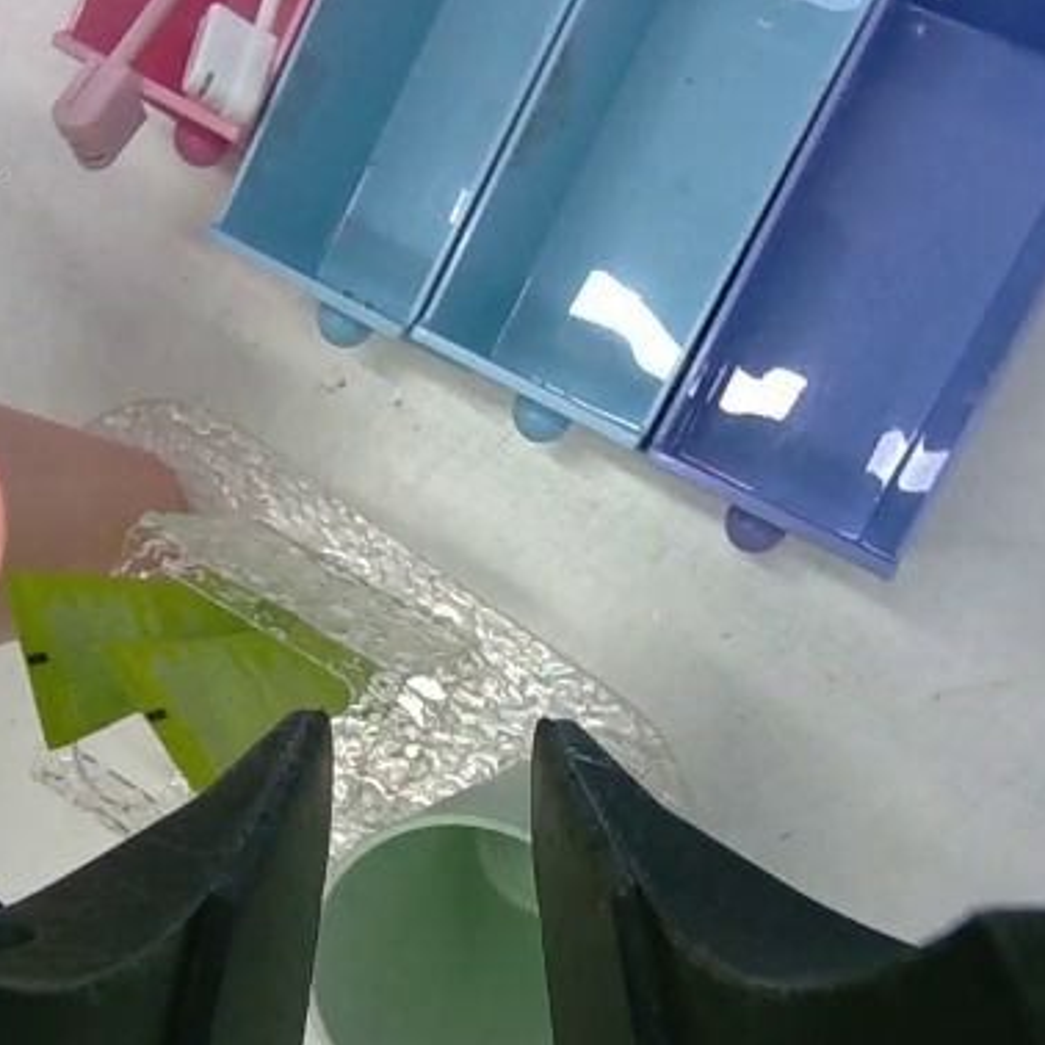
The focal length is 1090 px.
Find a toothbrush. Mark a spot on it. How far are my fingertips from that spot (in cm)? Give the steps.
Where the fingertips would meet: at (426, 741), depth ≈ 14.9 cm
Toothbrush: at (236, 48), depth ≈ 31.9 cm
Ahead = object depth - fingertip depth = 31.9 - 14.9 = 17.0 cm
Right of the fingertips ≈ -6.0 cm
Down from the fingertips ≈ -18.3 cm
Total distance = √(ahead² + right² + down²) = √(17.0² + (-6.0)² + (-18.3)²) = 25.7 cm
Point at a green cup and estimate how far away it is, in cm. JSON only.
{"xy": [432, 1007], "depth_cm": 31.8}
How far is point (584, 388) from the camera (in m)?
0.376
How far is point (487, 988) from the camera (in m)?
0.340
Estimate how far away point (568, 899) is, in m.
0.105
